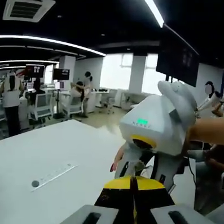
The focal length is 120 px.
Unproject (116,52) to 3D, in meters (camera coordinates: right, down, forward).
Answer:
(0.116, -2.931, 5.359)

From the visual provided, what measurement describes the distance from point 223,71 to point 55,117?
6.104 meters

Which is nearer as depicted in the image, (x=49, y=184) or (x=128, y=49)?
(x=49, y=184)

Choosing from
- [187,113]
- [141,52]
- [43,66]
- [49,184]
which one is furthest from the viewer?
[141,52]

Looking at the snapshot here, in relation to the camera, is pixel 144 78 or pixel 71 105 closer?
pixel 71 105

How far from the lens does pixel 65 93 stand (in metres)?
3.531

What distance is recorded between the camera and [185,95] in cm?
10.1

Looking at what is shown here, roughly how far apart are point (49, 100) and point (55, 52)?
4333mm

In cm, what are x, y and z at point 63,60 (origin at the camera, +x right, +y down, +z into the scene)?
(-286.2, -290.3, 599.0)

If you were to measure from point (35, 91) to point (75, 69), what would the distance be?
16.432ft

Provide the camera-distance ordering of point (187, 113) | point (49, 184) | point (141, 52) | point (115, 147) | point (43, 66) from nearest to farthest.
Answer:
point (187, 113) → point (49, 184) → point (115, 147) → point (43, 66) → point (141, 52)

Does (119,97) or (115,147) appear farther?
(119,97)

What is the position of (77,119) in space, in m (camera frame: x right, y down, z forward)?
(-1.091, 0.229, 3.598)

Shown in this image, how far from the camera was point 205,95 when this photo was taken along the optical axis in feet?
11.152

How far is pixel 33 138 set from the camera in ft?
2.456

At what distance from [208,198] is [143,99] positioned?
14.332 feet

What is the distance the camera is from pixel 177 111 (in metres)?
0.100

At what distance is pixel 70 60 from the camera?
20.571 ft

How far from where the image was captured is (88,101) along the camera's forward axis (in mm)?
4204

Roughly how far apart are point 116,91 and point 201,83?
3.453 metres

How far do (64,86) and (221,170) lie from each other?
4.150 m

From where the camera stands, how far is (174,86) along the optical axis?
108 millimetres

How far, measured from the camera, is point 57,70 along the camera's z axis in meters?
3.206
